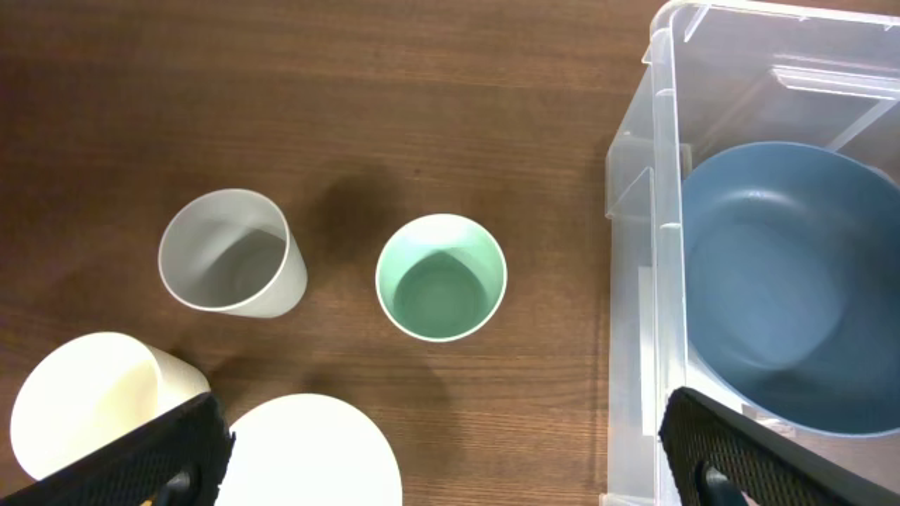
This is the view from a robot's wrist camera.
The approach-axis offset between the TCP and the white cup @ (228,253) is 227 mm.
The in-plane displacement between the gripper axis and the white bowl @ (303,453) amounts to 99 mm to the left and 183 mm down.
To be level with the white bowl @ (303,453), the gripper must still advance 145 mm.
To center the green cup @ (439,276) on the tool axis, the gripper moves 9 mm to the left and 96 mm down.
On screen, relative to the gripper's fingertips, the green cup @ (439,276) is higher.
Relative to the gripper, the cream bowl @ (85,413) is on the left.
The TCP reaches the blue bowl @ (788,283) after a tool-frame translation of 266 mm to the right, 105 mm down and 241 mm forward.
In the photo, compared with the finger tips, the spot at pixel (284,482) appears lower.
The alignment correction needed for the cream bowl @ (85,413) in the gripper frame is 226 mm to the left and 140 mm down.
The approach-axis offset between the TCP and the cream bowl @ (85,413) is 136 mm.
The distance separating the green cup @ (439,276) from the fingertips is 254 mm.
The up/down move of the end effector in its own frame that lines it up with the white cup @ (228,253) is 74 mm down.
